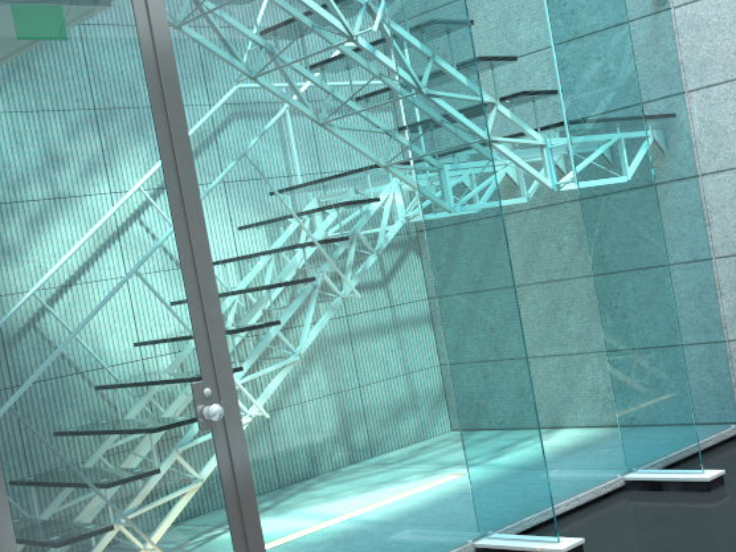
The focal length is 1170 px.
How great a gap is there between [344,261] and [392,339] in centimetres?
33

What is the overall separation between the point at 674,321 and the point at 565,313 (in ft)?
1.44

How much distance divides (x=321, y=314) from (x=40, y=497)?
1112 millimetres

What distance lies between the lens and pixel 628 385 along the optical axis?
4.85 metres

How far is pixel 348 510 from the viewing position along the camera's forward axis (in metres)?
3.90

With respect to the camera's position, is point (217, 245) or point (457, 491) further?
point (457, 491)

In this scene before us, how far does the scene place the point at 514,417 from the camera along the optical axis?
4.08m

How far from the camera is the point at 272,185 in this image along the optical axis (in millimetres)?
3846

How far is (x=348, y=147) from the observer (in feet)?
13.4

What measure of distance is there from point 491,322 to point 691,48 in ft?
7.08

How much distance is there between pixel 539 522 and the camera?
4.06 meters

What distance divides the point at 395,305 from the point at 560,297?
36.3 inches

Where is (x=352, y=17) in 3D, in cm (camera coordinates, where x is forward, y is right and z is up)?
(416, -5, 91)

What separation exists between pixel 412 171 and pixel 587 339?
3.74 feet

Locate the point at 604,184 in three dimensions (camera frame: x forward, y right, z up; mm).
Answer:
(4809, 978, 378)

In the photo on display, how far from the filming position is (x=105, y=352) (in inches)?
134

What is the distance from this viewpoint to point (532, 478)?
4.06m

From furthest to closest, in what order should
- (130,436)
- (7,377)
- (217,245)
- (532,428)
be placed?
(532,428), (217,245), (130,436), (7,377)

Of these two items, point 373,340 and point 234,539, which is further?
point 373,340

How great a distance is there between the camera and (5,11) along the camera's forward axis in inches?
131

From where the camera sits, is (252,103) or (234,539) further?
(252,103)

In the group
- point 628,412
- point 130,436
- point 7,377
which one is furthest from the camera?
point 628,412

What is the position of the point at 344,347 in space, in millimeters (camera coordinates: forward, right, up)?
(3971, -76, -242)
